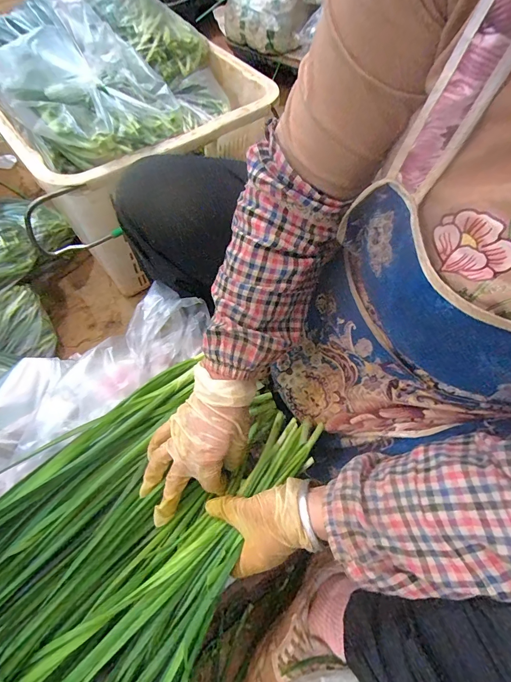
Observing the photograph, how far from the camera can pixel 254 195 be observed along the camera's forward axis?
0.960ft

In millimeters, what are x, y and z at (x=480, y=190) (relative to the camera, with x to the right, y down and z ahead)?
(123, -83, 192)

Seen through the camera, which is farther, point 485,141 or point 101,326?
point 101,326

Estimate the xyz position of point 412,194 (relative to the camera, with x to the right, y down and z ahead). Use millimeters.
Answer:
(97, -92, 217)

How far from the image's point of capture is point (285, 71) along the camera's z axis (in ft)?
3.702

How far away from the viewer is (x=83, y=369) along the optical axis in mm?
405

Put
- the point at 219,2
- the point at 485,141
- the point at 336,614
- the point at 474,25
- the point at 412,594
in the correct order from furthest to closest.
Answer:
the point at 219,2 → the point at 336,614 → the point at 412,594 → the point at 485,141 → the point at 474,25

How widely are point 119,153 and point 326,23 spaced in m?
0.425

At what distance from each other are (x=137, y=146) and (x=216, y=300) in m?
0.375

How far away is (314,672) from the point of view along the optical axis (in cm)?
43.2

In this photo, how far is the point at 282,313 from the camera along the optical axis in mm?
331

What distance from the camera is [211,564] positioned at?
1.118 ft

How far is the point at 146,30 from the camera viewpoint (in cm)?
59.8

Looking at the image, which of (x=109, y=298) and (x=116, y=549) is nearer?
(x=116, y=549)

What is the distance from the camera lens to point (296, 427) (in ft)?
1.307

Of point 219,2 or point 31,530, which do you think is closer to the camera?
point 31,530

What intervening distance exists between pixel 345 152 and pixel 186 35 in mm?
638

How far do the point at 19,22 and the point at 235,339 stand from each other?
0.805 metres

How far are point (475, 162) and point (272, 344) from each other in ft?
0.649

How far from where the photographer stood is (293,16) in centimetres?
102.1

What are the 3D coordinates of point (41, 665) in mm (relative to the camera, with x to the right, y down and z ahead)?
(-186, 280, 312)

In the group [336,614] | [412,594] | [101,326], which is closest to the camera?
[412,594]

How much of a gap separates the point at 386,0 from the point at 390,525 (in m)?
0.333
